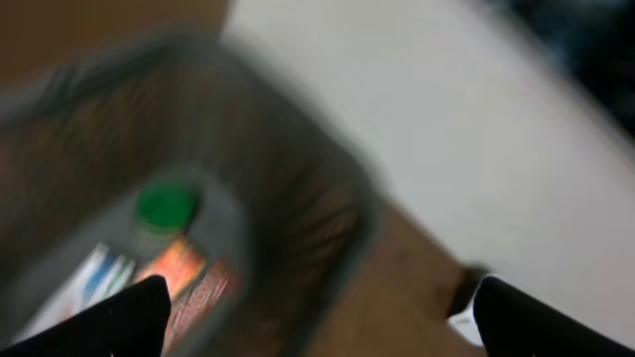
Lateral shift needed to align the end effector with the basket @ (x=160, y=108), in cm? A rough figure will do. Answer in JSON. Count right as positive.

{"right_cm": -19}

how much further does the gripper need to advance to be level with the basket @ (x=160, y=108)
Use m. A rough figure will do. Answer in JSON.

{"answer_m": 0.31}

